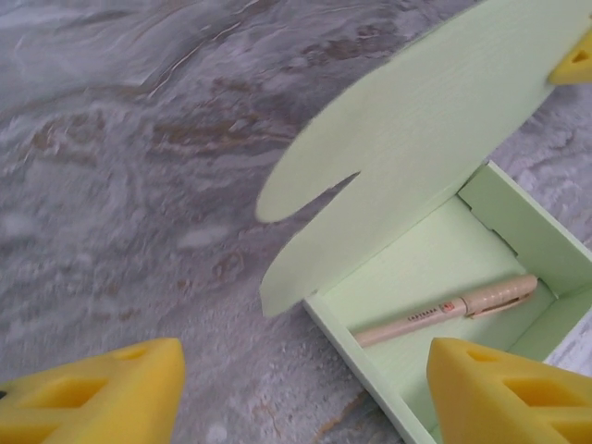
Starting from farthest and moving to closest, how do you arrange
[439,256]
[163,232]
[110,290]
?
[439,256] > [163,232] > [110,290]

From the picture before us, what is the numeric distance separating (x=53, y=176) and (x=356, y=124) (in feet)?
0.768

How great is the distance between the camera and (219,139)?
0.273 meters

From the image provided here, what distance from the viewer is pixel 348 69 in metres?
0.334

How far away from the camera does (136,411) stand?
7.0 cm

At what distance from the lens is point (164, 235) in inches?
9.17

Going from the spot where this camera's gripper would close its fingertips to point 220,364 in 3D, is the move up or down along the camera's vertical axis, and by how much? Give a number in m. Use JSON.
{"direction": "down", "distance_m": 0.046}

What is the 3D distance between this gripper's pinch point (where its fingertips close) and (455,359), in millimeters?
36

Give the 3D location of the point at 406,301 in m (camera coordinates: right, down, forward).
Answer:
(0.070, 0.052, 0.238)

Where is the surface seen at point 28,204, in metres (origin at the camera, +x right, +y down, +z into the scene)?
(-0.171, -0.011, 0.225)

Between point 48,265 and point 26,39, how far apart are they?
0.196 m

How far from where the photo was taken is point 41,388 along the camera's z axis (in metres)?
0.066

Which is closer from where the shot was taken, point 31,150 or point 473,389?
point 473,389

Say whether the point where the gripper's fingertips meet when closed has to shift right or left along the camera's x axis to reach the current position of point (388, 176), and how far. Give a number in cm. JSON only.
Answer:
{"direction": "right", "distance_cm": 3.0}

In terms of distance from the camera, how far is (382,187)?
0.134 m

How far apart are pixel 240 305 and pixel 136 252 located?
0.239 feet

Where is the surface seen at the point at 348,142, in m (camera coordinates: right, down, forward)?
(0.011, -0.019, 0.086)

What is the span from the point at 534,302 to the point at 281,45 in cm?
29.4

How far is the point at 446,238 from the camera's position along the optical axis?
0.263 meters

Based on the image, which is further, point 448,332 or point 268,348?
point 448,332

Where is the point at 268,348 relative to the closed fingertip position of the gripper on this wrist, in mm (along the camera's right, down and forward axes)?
(-20, 39, 121)

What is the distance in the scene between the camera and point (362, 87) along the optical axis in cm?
7.2

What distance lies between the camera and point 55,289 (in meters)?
0.207

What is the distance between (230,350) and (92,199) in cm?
13.2

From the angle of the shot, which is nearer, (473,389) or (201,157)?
(473,389)

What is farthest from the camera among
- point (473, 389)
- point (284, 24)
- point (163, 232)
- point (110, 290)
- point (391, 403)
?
point (284, 24)

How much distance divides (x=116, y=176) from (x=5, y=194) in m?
0.065
